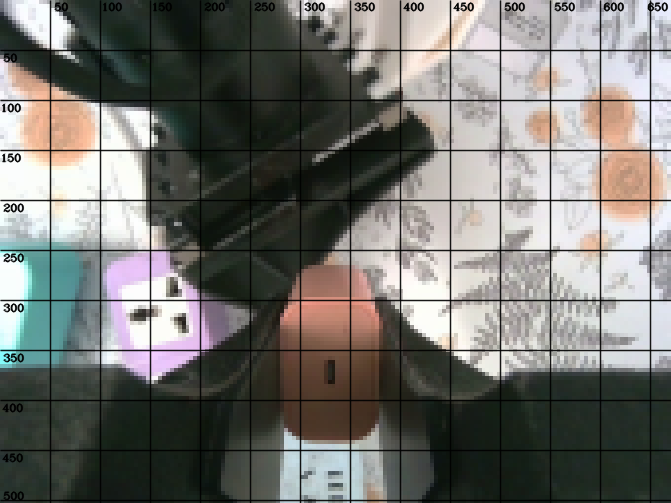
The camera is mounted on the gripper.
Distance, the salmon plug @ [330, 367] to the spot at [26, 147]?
About 25.4 centimetres
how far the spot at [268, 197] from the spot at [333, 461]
About 14.9 centimetres
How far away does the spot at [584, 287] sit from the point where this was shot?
About 23.6 centimetres
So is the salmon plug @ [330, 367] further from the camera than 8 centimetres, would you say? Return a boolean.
True
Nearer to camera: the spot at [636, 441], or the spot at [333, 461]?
The spot at [636, 441]
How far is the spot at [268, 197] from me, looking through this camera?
About 14.0 centimetres
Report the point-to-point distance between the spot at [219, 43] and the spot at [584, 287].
About 22.8 centimetres
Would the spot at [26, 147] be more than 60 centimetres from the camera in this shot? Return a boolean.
False
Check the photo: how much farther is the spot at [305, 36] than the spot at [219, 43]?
About 4.6 centimetres
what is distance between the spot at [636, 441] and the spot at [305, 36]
About 16.1 centimetres
